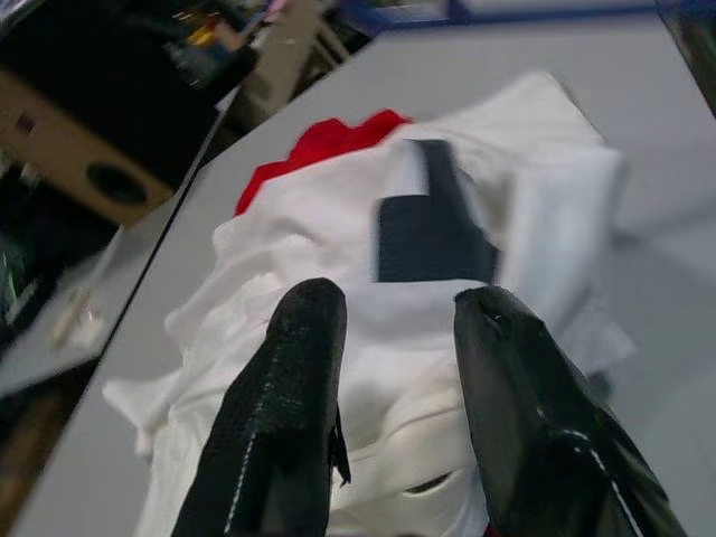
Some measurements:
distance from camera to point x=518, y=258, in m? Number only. 0.145
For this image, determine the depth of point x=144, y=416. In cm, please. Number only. 35.1
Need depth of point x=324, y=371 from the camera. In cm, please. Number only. 7.0
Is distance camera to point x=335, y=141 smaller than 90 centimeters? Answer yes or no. yes
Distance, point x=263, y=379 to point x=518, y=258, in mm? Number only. 104
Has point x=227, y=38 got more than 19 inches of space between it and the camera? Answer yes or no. yes
